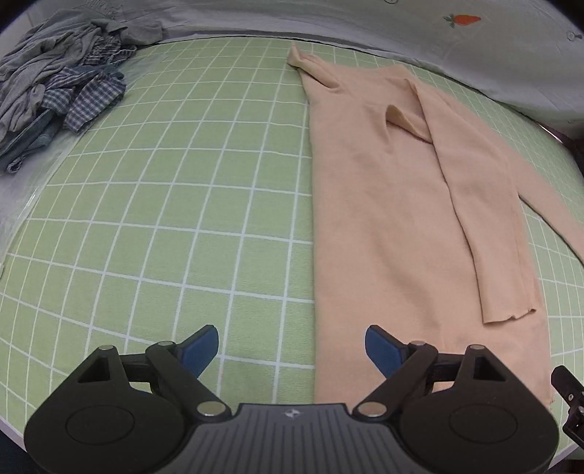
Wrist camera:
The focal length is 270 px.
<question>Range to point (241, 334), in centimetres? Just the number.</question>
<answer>18.3</answer>
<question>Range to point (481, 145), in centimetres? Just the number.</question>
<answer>24.7</answer>
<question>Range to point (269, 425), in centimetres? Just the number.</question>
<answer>5.5</answer>
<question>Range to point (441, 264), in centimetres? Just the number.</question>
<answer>21.2</answer>
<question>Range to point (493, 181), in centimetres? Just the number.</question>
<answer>23.9</answer>
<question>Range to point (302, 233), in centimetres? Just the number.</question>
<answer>21.7</answer>
